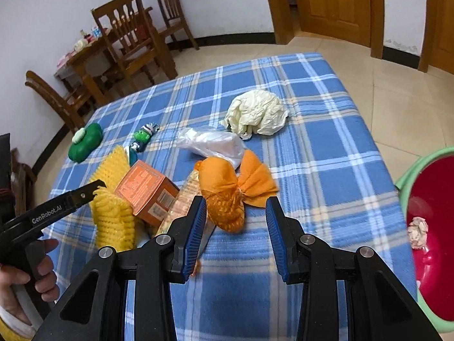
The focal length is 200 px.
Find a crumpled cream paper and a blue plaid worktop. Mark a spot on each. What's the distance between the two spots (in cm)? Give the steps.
Crumpled cream paper: at (258, 113), depth ≈ 19.9 cm
Blue plaid worktop: at (323, 135), depth ≈ 19.7 cm
Gap across the image ≈ 7.3 cm
Depth gap = 19.9 - 19.7 = 0.2 cm
Straight-line distance = √(gap across the image² + depth gap²) = √(7.3² + 0.2²) = 7.3 cm
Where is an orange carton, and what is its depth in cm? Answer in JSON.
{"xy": [146, 191], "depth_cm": 15.4}
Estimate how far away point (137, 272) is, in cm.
5.4
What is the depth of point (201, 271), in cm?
14.1
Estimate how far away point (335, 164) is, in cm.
17.2
